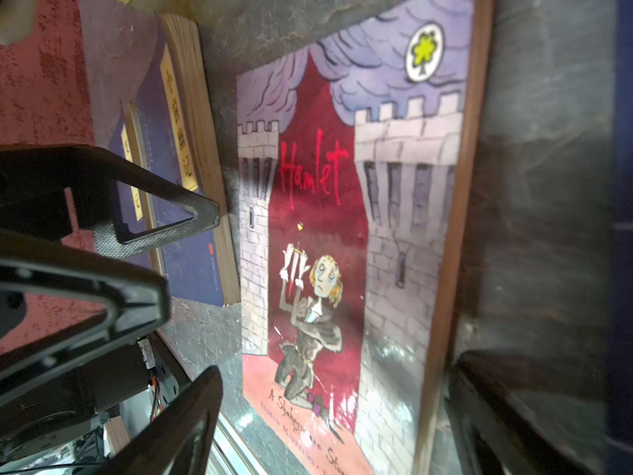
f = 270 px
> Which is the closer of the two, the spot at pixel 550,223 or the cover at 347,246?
spot at pixel 550,223
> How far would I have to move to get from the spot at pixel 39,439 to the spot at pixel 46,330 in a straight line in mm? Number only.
404
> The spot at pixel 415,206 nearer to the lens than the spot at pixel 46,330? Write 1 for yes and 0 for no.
1
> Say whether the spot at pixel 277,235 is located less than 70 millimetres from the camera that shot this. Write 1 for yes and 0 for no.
0
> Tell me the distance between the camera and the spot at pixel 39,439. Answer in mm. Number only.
243
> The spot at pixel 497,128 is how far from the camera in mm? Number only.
76
